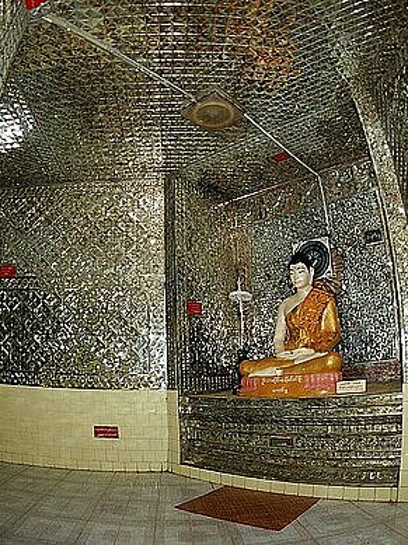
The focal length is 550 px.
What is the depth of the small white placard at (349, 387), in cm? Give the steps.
Opposite edges: (335, 387), (367, 386)
True size ≈ 23.8 cm
Size in the image = √((367 - 335)² + (387 - 386)²) = 32 px
Distance = focal length × true size / size in the image = 550 × 23.8 / 32 = 409.1 cm
